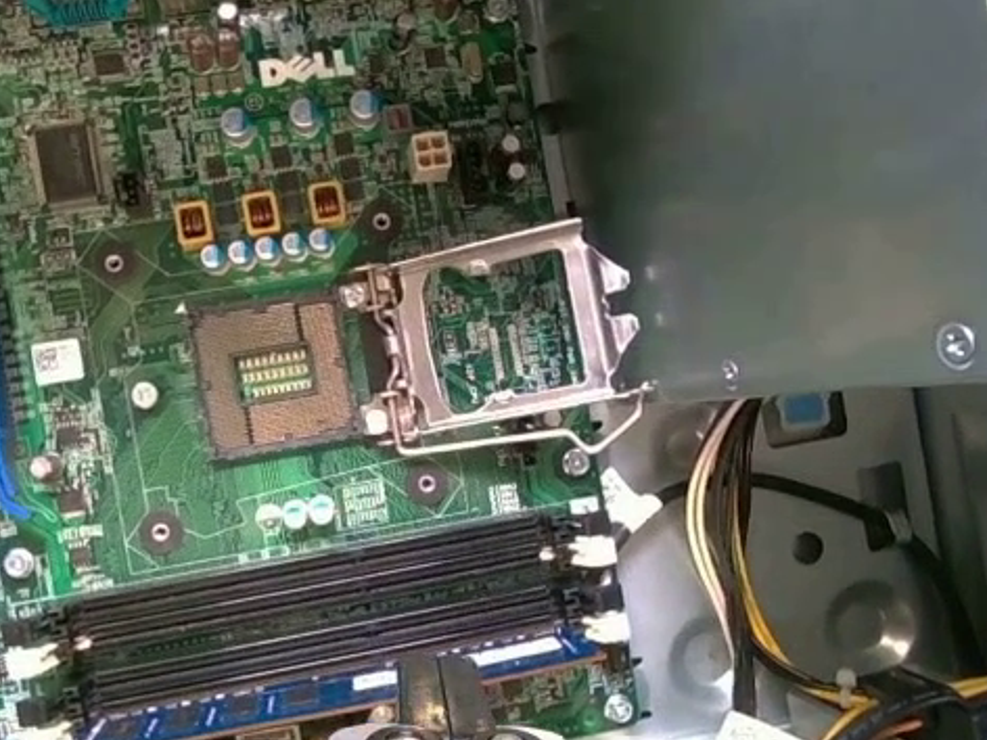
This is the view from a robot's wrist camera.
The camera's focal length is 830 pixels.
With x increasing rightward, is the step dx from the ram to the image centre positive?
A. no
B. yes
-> B. yes
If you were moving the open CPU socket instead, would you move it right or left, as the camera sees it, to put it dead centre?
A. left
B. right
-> B. right
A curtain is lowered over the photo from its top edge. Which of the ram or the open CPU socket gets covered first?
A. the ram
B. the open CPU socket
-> B. the open CPU socket
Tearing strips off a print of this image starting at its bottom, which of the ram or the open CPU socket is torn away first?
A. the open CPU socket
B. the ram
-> B. the ram
